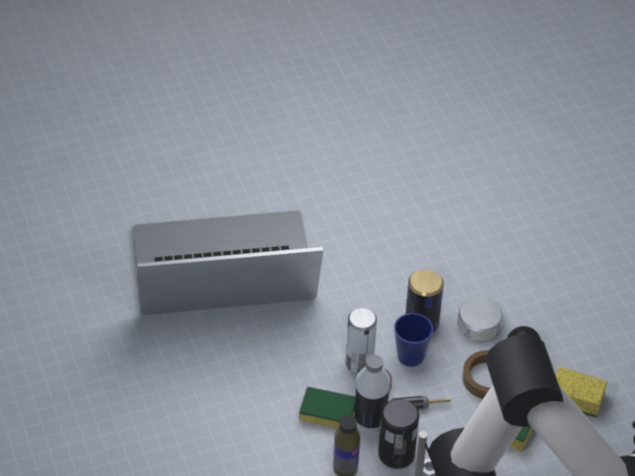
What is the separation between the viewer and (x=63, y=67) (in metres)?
3.774

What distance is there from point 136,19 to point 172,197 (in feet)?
1.826

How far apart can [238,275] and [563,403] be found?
0.733 metres

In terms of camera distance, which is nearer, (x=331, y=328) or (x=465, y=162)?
(x=331, y=328)

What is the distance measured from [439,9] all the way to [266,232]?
79.5cm

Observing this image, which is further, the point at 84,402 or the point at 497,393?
the point at 84,402

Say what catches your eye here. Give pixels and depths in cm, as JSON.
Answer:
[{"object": "bottle", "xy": [371, 394], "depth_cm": 305.1}, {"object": "sponge", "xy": [583, 389], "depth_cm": 316.0}]

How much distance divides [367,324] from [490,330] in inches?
10.58

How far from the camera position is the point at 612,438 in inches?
123.59

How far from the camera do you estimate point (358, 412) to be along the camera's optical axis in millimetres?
3109

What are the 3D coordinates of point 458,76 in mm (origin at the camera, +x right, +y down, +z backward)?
(305, -350, -3782)

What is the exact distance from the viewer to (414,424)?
9.855 feet

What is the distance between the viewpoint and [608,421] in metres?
3.164

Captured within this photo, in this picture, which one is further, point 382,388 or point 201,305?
point 201,305

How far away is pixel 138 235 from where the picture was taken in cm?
343.2

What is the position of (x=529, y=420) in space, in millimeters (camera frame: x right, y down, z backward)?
(334, 288, -2749)

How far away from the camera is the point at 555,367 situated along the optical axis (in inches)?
127.78

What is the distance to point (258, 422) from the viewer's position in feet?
10.323
